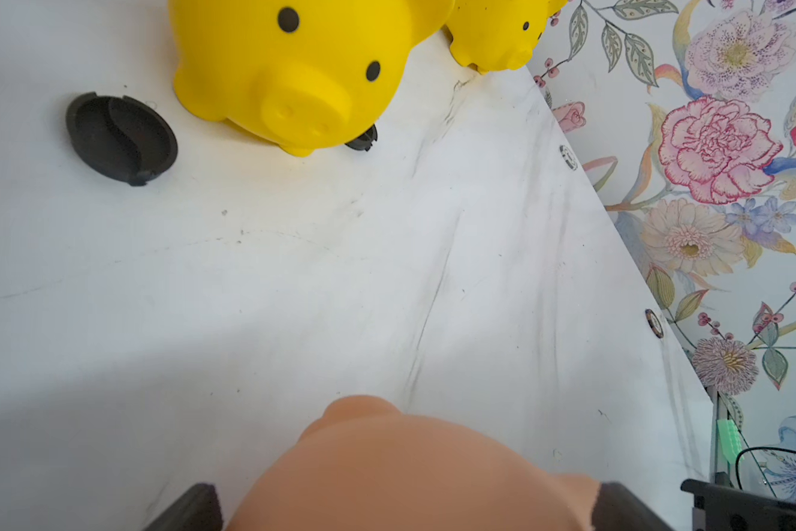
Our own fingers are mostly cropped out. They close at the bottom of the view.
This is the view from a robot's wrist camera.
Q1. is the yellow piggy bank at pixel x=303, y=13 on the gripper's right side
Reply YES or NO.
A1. NO

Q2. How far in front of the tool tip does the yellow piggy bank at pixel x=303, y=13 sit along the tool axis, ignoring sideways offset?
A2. 102mm

